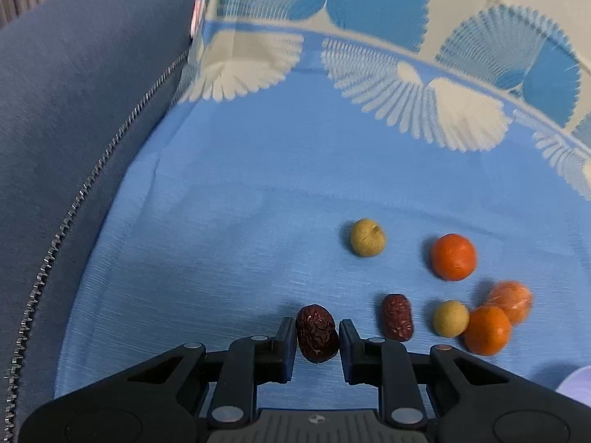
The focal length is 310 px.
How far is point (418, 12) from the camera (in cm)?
28.5
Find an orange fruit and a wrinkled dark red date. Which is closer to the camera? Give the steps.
Orange fruit: pixel (452, 252), depth: about 21.5 cm
Wrinkled dark red date: pixel (318, 337), depth: about 14.7 cm
Compare the depths: 14.7 < 21.5
Closer: wrinkled dark red date
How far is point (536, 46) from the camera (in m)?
0.282
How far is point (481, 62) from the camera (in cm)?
32.5
